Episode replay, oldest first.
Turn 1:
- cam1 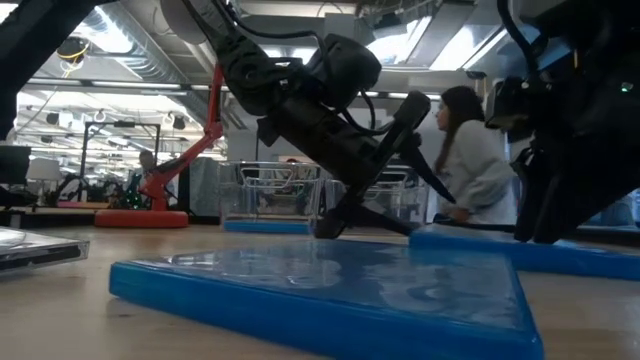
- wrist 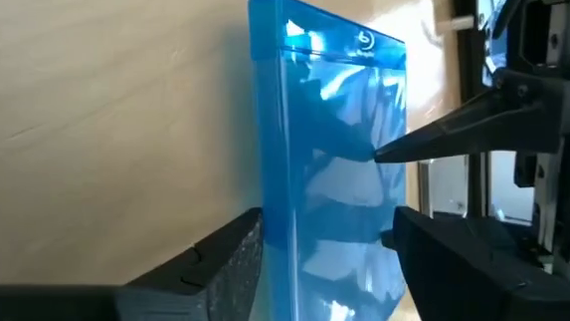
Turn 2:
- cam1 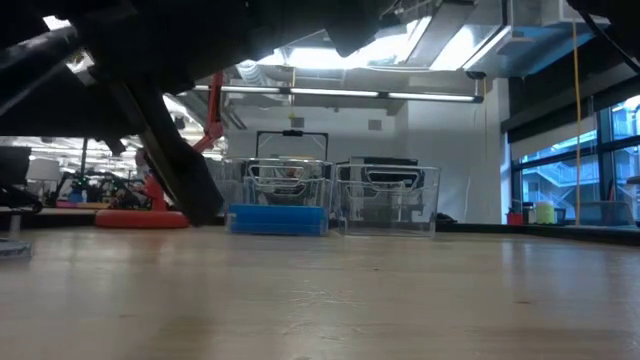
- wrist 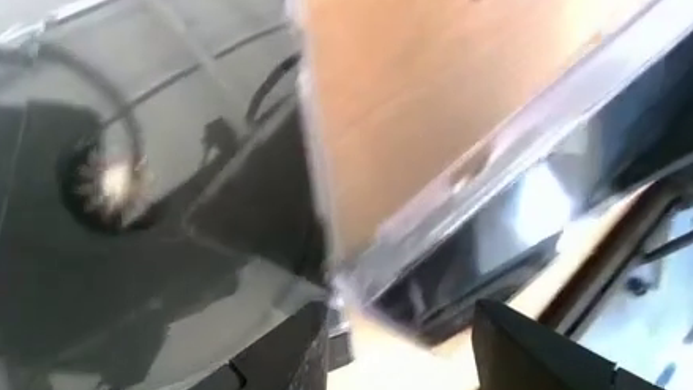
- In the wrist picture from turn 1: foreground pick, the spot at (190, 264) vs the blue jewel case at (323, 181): the spot at (190, 264)
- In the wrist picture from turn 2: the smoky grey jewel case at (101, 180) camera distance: 14 cm
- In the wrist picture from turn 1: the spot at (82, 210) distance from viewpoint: 8 cm
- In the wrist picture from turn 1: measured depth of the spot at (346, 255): 14 cm
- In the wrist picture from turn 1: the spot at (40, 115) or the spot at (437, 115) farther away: the spot at (437, 115)
